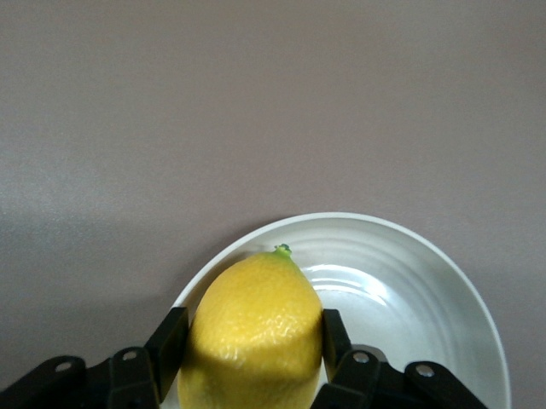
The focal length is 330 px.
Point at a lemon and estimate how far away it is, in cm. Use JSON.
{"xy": [252, 332], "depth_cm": 12.6}
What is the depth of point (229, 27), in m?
0.20
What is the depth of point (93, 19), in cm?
19.4
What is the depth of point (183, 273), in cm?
18.7
